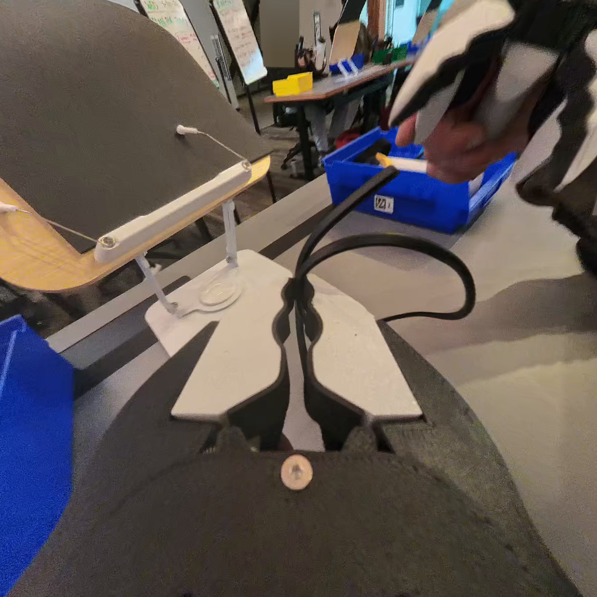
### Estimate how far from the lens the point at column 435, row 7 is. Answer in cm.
roughly 248.4 centimeters

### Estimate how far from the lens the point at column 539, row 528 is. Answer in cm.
roughly 18.4 centimeters

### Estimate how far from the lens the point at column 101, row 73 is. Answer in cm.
roughly 30.1 centimeters

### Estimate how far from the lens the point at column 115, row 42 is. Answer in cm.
roughly 32.4 centimeters

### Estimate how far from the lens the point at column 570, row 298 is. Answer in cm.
roughly 31.1 centimeters

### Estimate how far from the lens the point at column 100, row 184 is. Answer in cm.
roughly 26.0 centimeters

